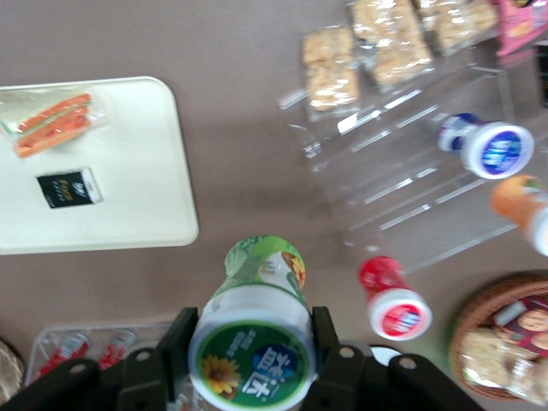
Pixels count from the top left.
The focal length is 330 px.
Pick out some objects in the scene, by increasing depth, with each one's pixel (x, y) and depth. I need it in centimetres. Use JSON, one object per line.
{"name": "orange and white bottle", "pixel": [522, 199], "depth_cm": 31.9}
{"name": "red and white bottle", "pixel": [396, 312], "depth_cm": 32.5}
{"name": "pink snack package", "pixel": [521, 21], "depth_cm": 36.6}
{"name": "wrapped sandwich", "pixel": [38, 121], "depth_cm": 45.4}
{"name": "small black packet", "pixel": [74, 187], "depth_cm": 49.3}
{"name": "white tray", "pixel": [137, 161], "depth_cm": 50.4}
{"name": "clear plastic tray", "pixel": [383, 173], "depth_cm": 50.6}
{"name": "brown wicker basket", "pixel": [477, 312], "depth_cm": 57.0}
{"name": "red and white bottle", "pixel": [74, 345], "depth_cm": 63.1}
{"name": "red and white bottle", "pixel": [119, 344], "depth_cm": 63.9}
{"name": "clear plastic tray", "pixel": [50, 339], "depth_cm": 64.8}

